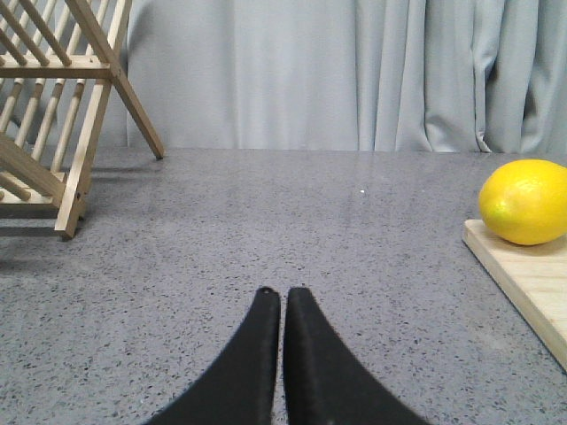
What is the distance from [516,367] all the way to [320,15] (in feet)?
1.75

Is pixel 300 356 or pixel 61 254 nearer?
pixel 300 356

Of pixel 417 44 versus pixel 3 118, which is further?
pixel 417 44

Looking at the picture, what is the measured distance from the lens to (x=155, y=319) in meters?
0.28

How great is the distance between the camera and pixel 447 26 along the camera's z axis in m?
0.62

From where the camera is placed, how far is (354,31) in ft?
2.15

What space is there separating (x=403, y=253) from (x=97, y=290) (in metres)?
0.24

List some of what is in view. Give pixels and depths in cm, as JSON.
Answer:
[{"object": "bare grey worktop", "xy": [266, 230], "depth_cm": 41.1}, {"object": "cutting board", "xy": [527, 284], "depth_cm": 29.0}]

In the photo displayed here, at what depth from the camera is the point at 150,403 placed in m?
0.22

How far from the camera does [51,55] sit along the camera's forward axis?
1.480ft

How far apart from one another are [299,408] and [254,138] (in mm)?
652

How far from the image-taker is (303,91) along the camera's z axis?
680 millimetres

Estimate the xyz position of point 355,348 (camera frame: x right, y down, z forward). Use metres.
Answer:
(0.042, 0.090, 0.257)

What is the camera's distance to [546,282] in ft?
0.96

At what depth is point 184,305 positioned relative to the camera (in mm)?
296

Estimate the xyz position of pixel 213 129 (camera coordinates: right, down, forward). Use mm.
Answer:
(-113, -105, 705)

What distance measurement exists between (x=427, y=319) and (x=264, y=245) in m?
0.15

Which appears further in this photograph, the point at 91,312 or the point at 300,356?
the point at 91,312
